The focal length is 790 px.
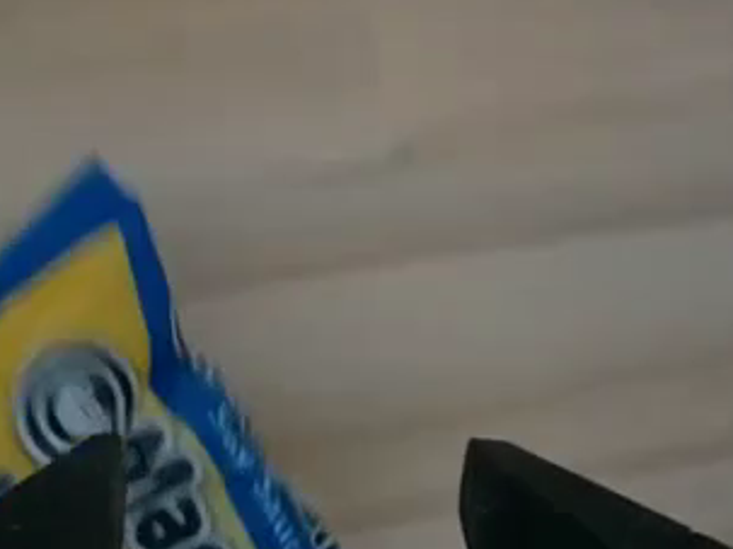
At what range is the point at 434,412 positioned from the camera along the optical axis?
0.568 feet

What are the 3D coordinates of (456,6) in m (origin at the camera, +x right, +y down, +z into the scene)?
(0.019, -0.060, 0.186)

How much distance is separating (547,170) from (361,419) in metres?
0.070

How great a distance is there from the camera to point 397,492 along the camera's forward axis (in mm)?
169

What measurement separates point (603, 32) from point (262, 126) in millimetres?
83

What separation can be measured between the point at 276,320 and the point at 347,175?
1.39 inches

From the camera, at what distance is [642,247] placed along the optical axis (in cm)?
19.1

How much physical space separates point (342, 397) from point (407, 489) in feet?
0.080

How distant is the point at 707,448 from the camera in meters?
0.189

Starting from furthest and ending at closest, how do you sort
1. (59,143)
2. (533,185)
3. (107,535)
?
(533,185) > (59,143) > (107,535)

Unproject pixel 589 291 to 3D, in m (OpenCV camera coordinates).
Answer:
(0.049, 0.004, 0.186)

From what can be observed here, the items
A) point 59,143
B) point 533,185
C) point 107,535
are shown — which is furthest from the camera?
point 533,185

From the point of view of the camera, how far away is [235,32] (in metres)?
0.172

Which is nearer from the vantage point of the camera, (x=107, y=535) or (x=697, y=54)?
(x=107, y=535)

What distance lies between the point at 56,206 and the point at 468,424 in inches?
3.93

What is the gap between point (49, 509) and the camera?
2.86 inches

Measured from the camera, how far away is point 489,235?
0.595 feet

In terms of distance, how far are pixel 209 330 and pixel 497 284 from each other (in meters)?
0.064

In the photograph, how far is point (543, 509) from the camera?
85 millimetres

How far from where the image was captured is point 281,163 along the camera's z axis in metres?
0.171

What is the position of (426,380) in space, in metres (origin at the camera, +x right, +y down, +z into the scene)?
(0.012, 0.023, 0.174)

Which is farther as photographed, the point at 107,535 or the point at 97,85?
the point at 97,85

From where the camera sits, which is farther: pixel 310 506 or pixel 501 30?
pixel 501 30
